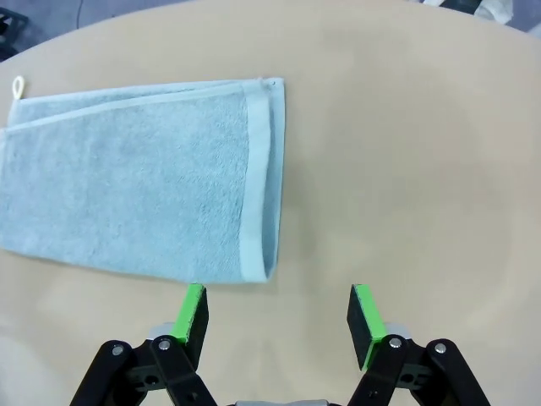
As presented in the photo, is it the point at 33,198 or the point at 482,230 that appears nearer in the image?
the point at 482,230

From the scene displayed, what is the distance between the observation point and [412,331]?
0.24m

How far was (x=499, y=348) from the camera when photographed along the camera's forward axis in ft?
0.76

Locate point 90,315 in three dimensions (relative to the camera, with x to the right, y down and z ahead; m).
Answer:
(-0.194, 0.113, 0.274)

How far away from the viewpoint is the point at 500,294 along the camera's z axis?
23.1cm

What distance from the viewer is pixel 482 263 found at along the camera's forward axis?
232 mm

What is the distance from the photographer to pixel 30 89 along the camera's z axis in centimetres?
27.1

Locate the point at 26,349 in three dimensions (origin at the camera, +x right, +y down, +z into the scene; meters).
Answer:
(-0.341, 0.196, 0.293)

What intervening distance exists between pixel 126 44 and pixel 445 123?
315 mm

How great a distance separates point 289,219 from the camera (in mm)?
248

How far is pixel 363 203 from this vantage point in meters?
0.24

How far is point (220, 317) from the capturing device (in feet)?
0.85

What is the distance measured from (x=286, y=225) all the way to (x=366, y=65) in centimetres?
15.4

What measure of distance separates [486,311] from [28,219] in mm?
502

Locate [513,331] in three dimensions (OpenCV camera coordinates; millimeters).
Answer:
(255, 128, 230)

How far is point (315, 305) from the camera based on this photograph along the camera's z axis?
9.82 inches

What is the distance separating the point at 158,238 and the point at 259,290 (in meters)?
0.10

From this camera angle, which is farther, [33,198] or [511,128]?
[33,198]

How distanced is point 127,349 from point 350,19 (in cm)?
29.0

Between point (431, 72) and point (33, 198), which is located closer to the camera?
point (431, 72)

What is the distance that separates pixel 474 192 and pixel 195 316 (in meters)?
0.25
